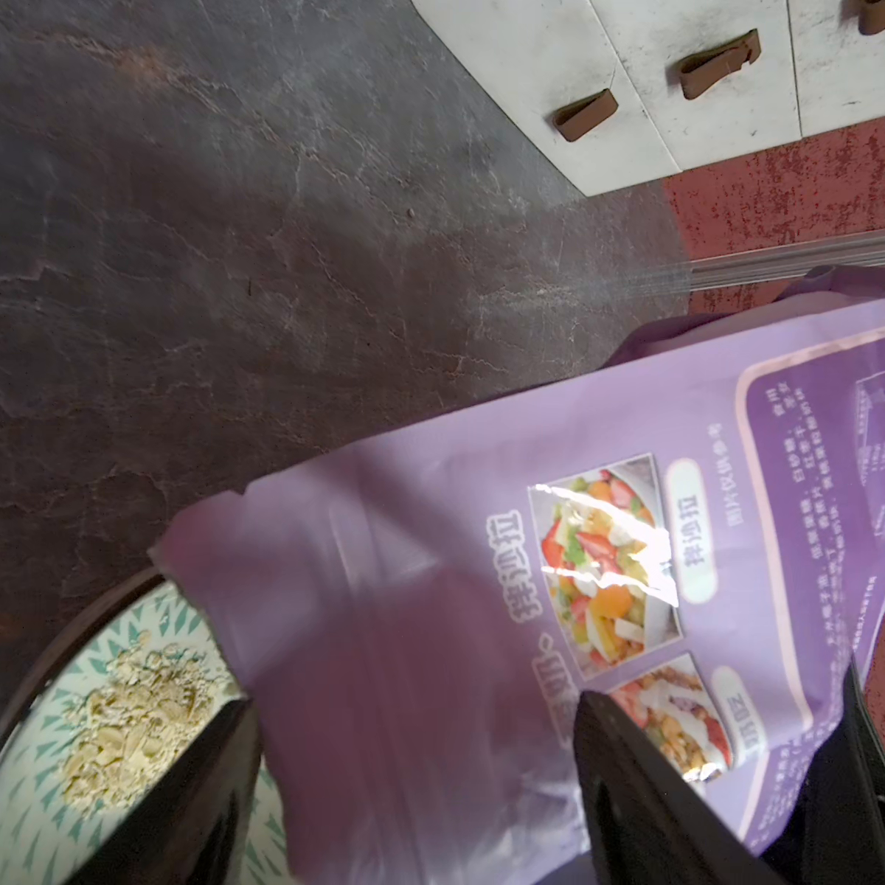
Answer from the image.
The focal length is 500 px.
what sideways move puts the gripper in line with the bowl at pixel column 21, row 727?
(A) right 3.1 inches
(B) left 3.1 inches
B
